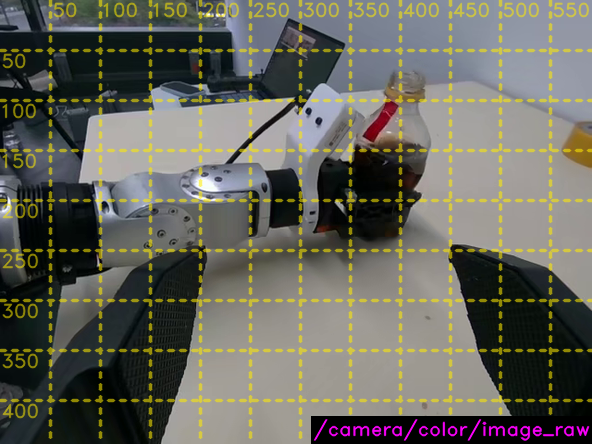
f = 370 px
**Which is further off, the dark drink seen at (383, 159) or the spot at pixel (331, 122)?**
The dark drink seen at (383, 159).

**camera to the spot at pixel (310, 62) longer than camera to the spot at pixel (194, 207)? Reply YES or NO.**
YES.

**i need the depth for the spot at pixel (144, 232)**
23.5 cm.

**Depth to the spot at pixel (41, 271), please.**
22.0 cm.

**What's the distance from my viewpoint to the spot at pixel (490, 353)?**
8.5 cm.

